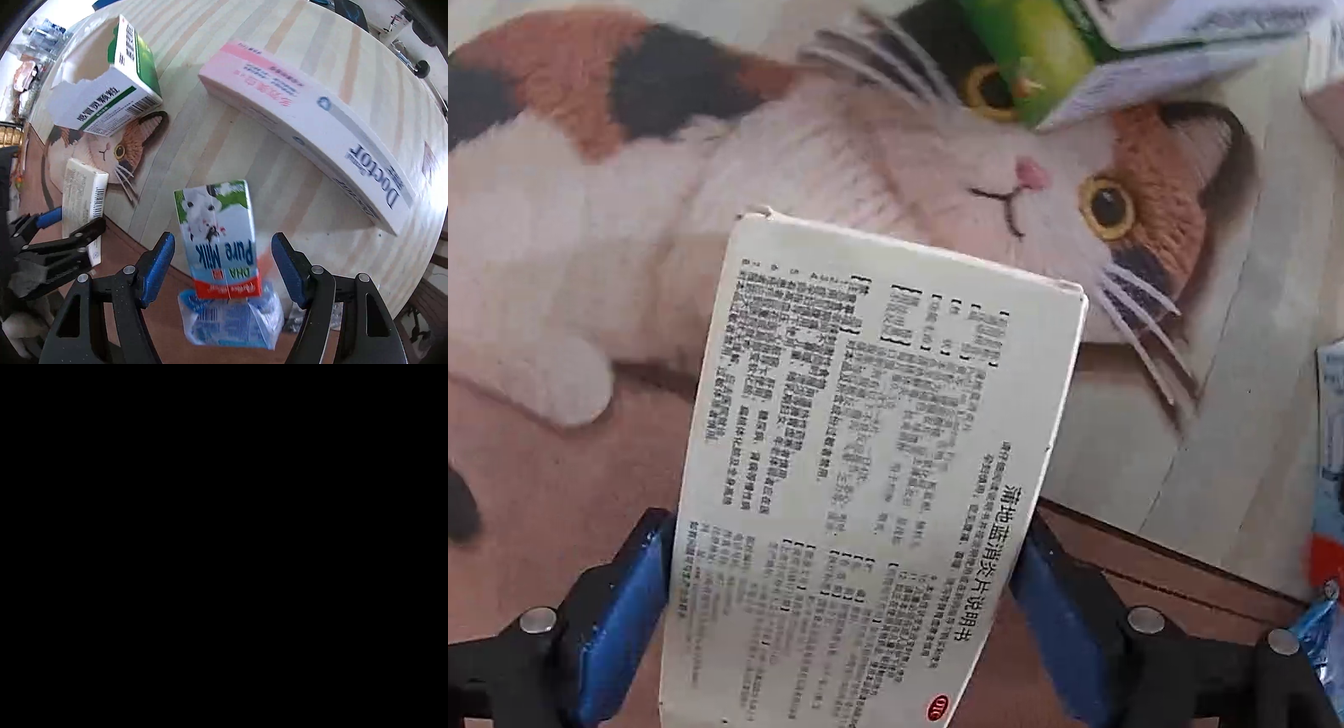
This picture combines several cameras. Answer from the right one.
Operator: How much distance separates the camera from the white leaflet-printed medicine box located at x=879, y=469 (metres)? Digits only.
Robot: 0.099
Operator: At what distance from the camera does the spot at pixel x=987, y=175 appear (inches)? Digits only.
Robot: 5.4
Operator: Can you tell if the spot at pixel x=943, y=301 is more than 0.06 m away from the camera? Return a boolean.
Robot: True
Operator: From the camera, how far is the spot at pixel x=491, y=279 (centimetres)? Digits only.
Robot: 11.9
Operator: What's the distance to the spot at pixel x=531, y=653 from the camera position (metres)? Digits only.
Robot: 0.057
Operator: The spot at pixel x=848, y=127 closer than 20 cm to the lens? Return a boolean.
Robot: True
